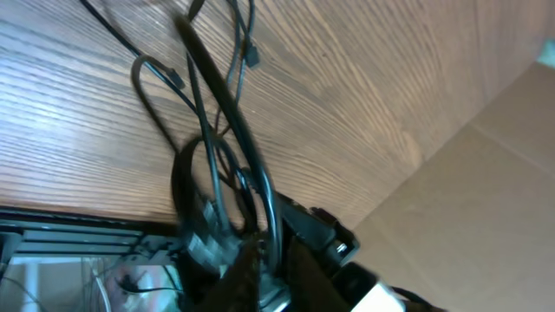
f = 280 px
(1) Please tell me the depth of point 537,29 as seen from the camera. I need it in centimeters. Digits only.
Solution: 62.0
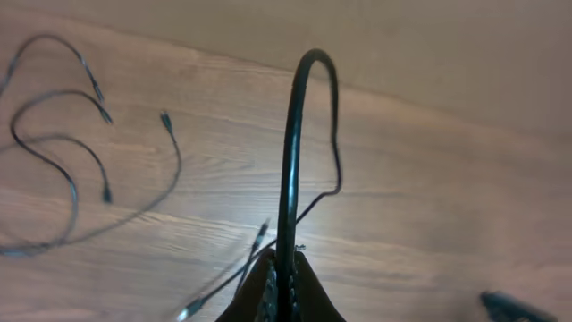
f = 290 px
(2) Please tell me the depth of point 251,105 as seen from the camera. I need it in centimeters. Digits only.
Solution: 64.3
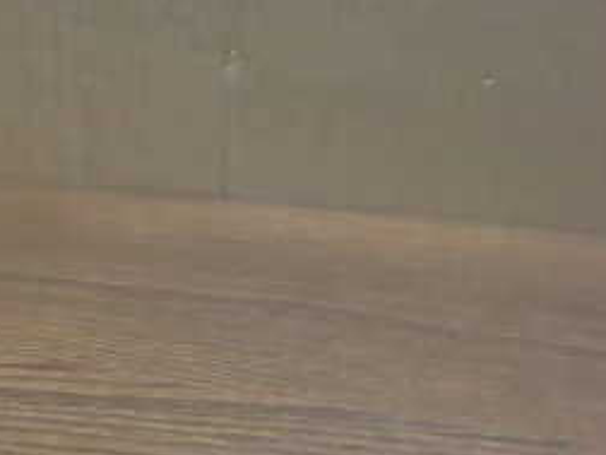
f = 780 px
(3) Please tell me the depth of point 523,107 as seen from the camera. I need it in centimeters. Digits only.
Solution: 59.4
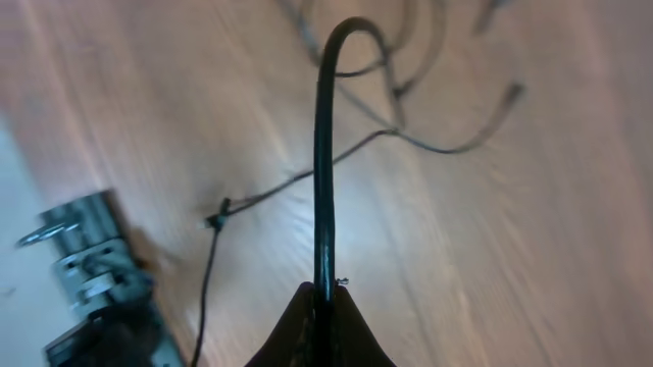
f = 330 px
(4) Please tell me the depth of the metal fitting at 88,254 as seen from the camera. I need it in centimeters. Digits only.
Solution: 33.8
